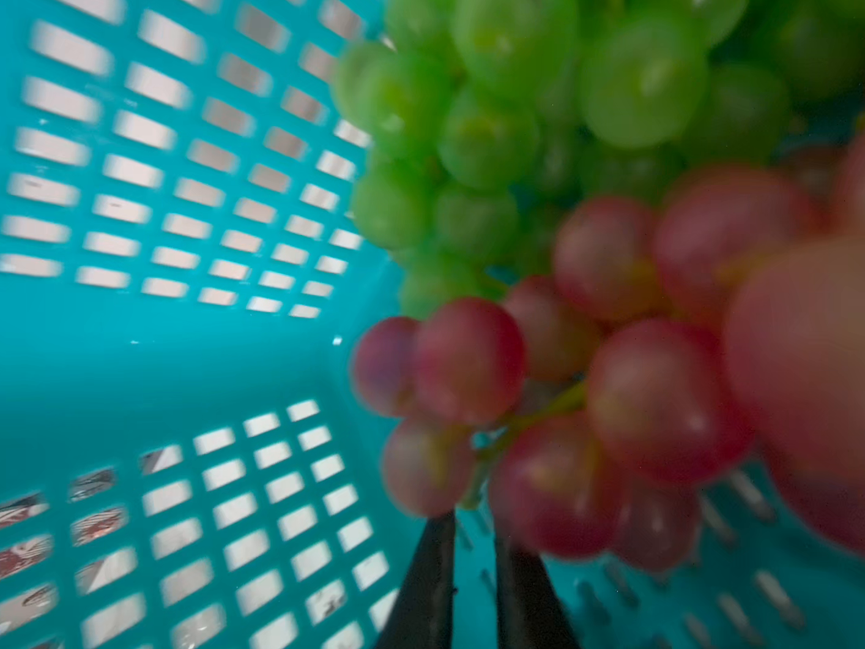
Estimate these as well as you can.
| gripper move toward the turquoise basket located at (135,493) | Left: 8.3 cm, up: 0.0 cm, forward: 0.5 cm. |
